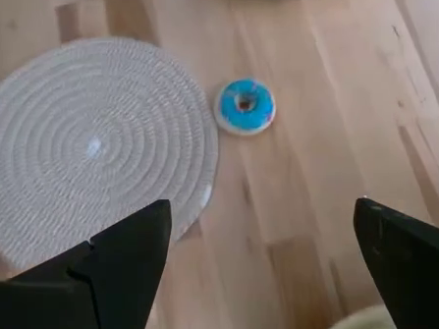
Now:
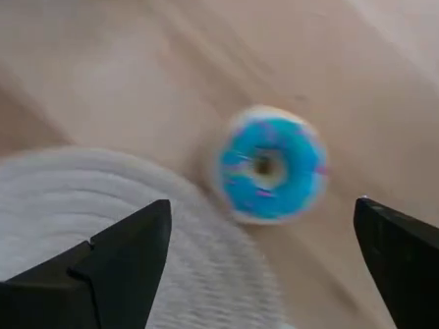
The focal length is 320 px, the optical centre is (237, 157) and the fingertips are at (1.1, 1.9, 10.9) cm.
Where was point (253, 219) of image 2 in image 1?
[225, 123]
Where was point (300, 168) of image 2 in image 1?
[259, 109]
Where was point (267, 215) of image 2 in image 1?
[233, 123]
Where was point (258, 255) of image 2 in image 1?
[216, 143]
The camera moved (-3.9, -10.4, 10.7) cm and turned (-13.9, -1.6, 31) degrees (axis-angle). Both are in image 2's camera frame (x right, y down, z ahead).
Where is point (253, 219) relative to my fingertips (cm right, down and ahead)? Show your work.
Same point in image 1: (225, 123)
Lens distortion: small
With the camera's turn undone = (225, 123) rotated by (13.9, 1.6, -31) degrees = (195, 54)
Disparity in y = 54 − 219 = -165 px
Pixels from centre = 54 − 157 = -103 px
Depth = (focal length × move down − pixels from centre × move ahead) ÷ disparity = (320 × (-10.4) − (-103) × 10.7) ÷ (-165) = (-3328 − (-1102.1)) ÷ (-165) = -2225.9 ÷ (-165) = 13.5 cm
Right of the camera = (x − centre x) × depth ÷ focal length = (253 − 237) × 13.5 ÷ 320 = 0.7 cm
Down from the camera = (y − centre y) × depth ÷ focal length = (219 − 157) × 13.5 ÷ 320 = 2.6 cm
Offset = (right, down, depth) − fingertips = (0.7, 2.6, 13.5) − (1.1, 1.9, 10.9) = (-0.4, 0.7, 2.6) cm
Would the fingertips close on that exact spot? no
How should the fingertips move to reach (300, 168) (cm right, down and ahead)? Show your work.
Same point in image 1: (259, 109)
Lens distortion: small
With the camera's turn undone = (259, 109) rotated by (13.9, 1.6, -31) degrees = (218, 21)
Disparity in y = 21 − 168 = -147 px
Pixels from centre = 21 − 157 = -136 px
Depth = (focal length × move down − pixels from centre × move ahead) ÷ disparity = (320 × (-10.4) − (-136) × 10.7) ÷ (-147) = (-3328 − (-1455.2)) ÷ (-147) = -1872.8 ÷ (-147) = 12.7 cm
Right of the camera = (x − centre x) × depth ÷ focal length = (300 − 237) × 12.7 ÷ 320 = 2.5 cm
Down from the camera = (y − centre y) × depth ÷ focal length = (168 − 157) × 12.7 ÷ 320 = 0.4 cm
Offset = (right, down, depth) − fingertips = (2.5, 0.4, 12.7) − (1.1, 1.9, 10.9) = (1.4, -1.5, 1.8) cm
Would the fingertips close on that exact spot? no
